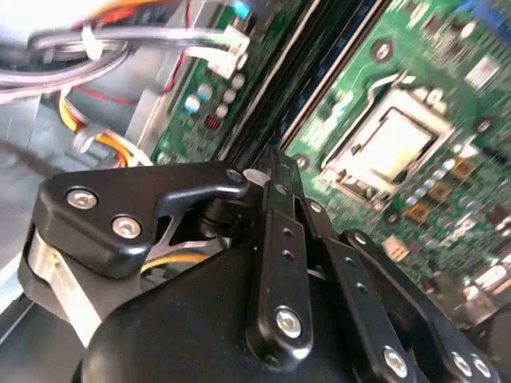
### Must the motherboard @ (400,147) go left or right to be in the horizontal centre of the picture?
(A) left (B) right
A

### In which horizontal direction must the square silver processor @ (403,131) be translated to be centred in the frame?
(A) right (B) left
B

